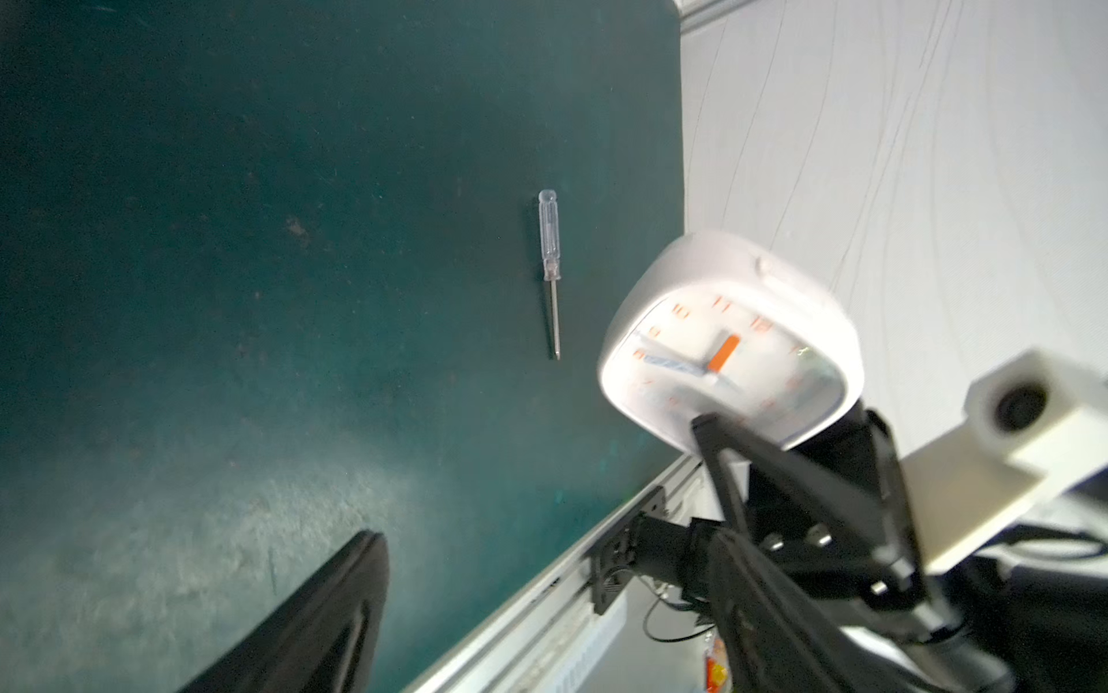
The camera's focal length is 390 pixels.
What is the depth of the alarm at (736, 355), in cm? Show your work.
Actual size ~ 8.4 cm
Edge pixels: (677, 447), (794, 268)
Size in the image = sqrt((794 - 677)**2 + (447 - 268)**2) = 214 px
Distance = focal length * actual size / size in the image = 390 * 8.4 / 214 = 15.3 cm
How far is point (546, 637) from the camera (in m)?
0.347
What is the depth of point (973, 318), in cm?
49.8
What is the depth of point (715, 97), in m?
0.663
